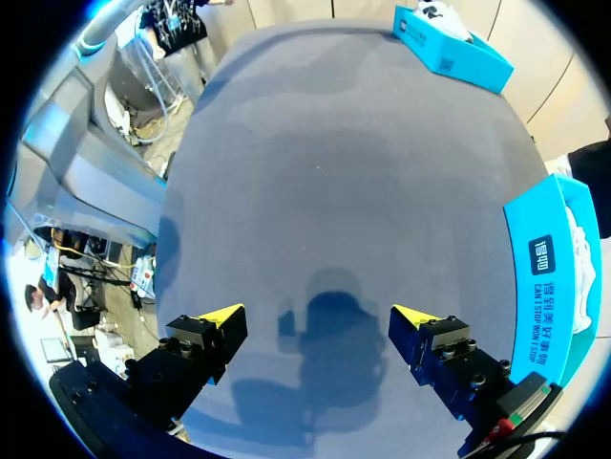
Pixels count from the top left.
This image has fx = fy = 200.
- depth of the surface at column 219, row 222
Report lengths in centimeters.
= 28.3
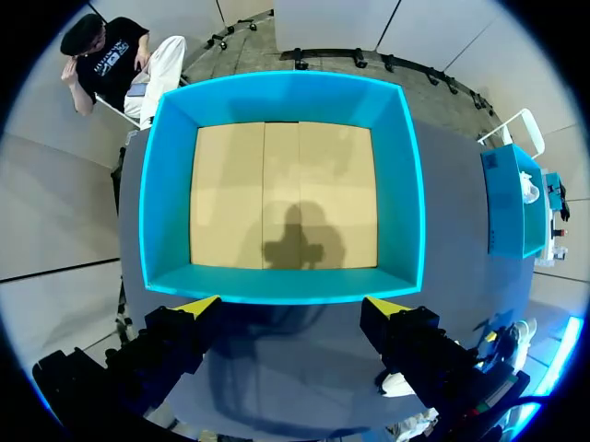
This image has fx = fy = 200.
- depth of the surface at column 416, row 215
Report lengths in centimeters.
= 21.6
